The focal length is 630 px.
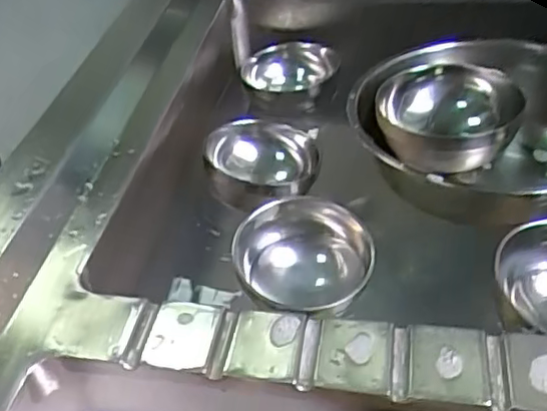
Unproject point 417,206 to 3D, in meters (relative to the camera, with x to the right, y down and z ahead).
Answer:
(0.136, 0.001, 0.599)

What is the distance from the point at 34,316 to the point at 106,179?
0.137 metres

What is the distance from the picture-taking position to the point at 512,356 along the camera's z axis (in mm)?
362

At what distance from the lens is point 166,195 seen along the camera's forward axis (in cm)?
61.7

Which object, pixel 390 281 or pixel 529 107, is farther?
pixel 390 281

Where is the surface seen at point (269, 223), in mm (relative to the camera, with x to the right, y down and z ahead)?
(-3, 16, 568)

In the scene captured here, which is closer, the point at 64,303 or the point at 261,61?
the point at 64,303

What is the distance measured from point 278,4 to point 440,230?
0.363 meters

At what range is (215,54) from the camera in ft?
2.642

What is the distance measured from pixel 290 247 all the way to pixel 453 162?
0.192m

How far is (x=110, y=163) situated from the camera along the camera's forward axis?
52.4cm

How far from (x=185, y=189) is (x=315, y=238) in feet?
0.451

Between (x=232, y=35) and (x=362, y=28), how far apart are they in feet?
0.598

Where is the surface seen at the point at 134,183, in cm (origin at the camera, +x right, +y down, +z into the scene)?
(-13.7, -2.1, 61.9)

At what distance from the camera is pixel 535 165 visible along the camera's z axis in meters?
0.654

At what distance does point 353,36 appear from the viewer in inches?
34.33

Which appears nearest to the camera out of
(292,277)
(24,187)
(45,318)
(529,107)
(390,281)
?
(45,318)

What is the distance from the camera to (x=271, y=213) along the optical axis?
1.852 feet

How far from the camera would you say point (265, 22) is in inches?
33.53

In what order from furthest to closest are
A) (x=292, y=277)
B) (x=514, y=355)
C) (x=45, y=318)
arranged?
1. (x=292, y=277)
2. (x=45, y=318)
3. (x=514, y=355)

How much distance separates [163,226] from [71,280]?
209 mm

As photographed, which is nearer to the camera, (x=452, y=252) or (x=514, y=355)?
(x=514, y=355)

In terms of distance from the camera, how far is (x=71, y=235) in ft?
1.534
